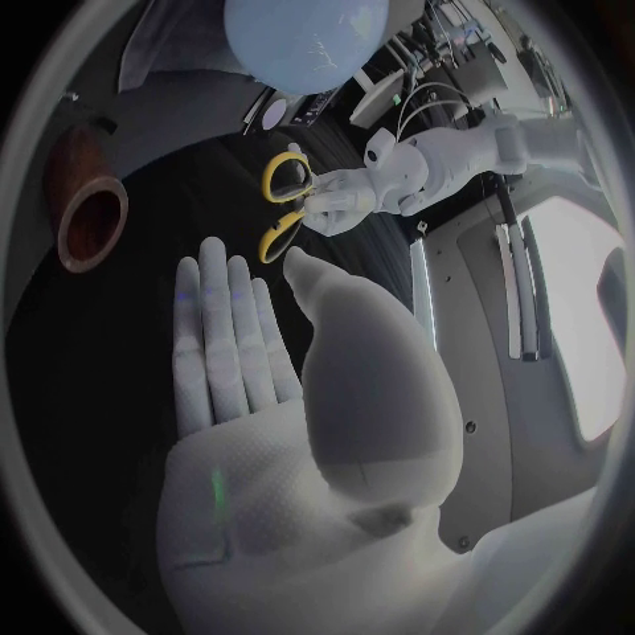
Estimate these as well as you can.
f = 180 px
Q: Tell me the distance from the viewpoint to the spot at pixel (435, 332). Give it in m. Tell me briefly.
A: Somewhere near 1.49 m.
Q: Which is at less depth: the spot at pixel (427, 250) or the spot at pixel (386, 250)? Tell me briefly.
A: The spot at pixel (386, 250).
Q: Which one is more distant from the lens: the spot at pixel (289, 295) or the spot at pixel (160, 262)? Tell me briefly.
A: The spot at pixel (289, 295), I'd say.
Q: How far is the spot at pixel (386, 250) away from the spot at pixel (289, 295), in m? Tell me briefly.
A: Close to 1.35 m.
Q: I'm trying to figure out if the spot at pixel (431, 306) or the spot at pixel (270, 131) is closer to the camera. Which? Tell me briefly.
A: The spot at pixel (270, 131), I think.
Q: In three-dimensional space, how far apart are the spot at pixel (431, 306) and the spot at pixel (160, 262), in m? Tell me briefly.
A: Close to 2.17 m.
